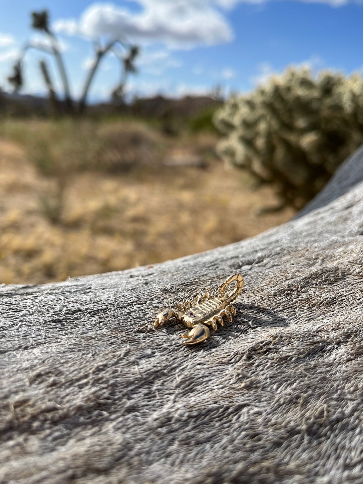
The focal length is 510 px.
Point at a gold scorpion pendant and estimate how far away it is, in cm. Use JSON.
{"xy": [204, 311], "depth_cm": 10.9}
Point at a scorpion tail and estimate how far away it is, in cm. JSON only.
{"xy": [236, 289], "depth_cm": 11.9}
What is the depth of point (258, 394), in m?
0.096
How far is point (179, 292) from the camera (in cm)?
12.5
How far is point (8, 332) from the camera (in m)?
0.108
